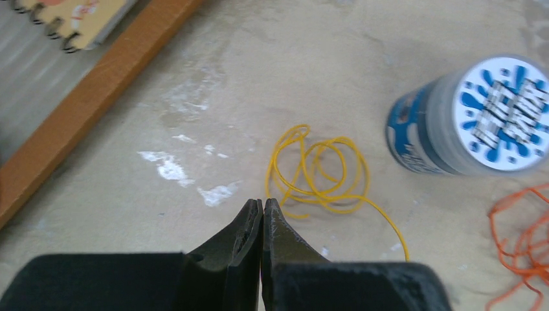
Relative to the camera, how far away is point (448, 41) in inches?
8.44

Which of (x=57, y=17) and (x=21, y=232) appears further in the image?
(x=21, y=232)

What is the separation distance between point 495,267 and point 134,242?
0.882ft

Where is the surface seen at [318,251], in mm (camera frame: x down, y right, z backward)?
(67, 29, -202)

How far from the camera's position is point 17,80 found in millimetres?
174

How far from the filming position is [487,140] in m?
0.140

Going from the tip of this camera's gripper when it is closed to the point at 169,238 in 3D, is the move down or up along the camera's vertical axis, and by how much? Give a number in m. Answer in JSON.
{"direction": "down", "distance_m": 0.031}

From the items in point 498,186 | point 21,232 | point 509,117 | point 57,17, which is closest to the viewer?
point 509,117

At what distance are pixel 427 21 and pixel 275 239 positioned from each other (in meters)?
0.216

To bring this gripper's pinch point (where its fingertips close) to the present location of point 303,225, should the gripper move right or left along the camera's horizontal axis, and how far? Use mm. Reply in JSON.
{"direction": "right", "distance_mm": 26}

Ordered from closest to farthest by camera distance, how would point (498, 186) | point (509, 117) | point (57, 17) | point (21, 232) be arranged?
point (509, 117)
point (57, 17)
point (21, 232)
point (498, 186)

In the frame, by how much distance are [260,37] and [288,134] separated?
0.073 metres

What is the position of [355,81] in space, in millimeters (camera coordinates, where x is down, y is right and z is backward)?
(-57, 58, -207)

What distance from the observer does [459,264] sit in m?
0.210

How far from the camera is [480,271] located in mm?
211

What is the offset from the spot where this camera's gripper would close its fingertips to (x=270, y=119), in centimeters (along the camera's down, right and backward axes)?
(-5.3, 0.2, -5.3)

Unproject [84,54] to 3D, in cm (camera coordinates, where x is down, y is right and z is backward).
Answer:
(-6.5, -12.3, -17.4)

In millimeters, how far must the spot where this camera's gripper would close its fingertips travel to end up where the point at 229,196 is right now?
57

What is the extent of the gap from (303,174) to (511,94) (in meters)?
0.127

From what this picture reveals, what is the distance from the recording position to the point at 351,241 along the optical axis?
20.4cm

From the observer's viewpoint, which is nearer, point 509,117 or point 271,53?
point 509,117

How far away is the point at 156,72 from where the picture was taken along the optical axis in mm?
196

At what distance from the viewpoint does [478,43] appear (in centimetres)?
21.6

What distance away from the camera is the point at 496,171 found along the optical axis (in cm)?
14.1

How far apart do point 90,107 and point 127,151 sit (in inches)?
1.47

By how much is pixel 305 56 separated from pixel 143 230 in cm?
17.0

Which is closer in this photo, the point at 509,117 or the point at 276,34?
the point at 509,117
